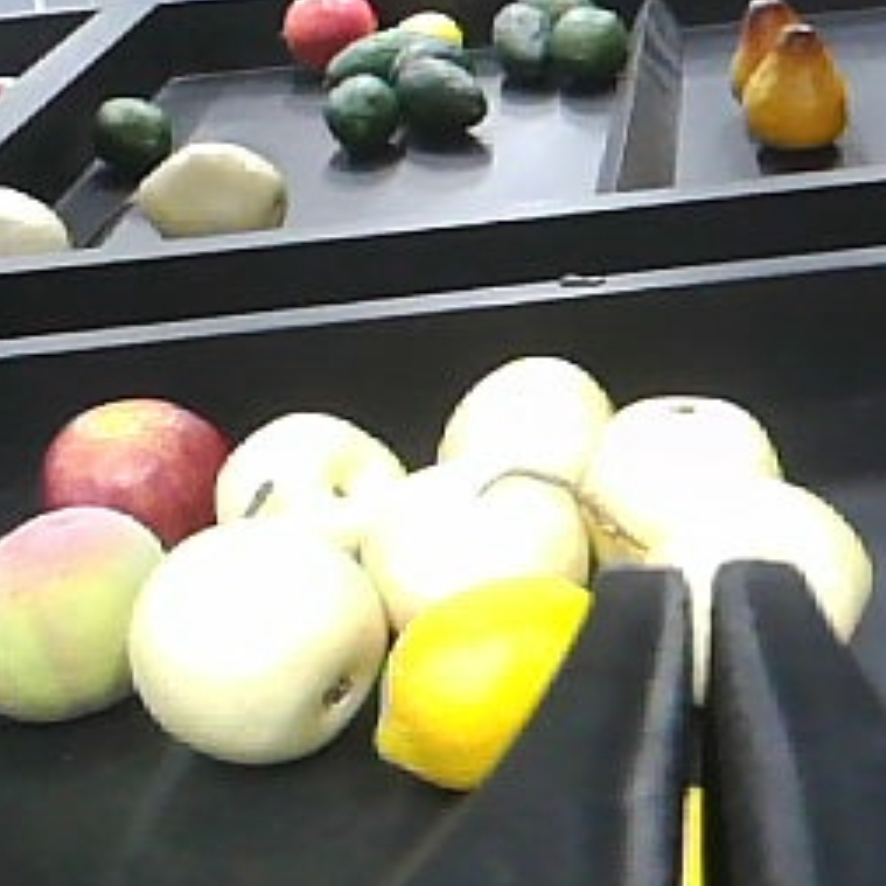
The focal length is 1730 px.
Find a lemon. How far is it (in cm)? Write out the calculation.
Pixel: (471, 663)
Opposite edges: (413, 770), (520, 578)
Size in the image = sqrt((520 - 413)^2 + (770 - 578)^2) = 220 px
True size ≈ 7.0 cm
Distance = focal length * true size / size in the image = 1730 * 7.0 / 220 = 55.0 cm
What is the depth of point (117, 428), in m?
0.723
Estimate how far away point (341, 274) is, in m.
0.915
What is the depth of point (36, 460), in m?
0.832
